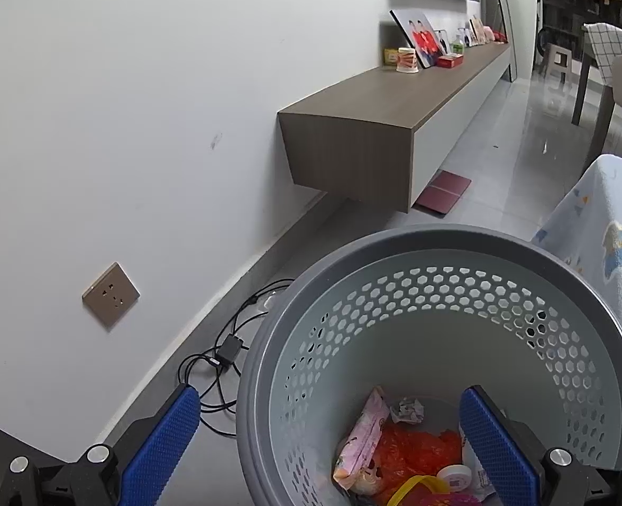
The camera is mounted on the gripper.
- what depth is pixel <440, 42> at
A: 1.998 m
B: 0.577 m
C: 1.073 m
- C: 1.073 m
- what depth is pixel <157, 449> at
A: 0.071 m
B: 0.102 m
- A: 0.071 m
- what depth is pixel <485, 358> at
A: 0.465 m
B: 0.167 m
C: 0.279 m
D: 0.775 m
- C: 0.279 m
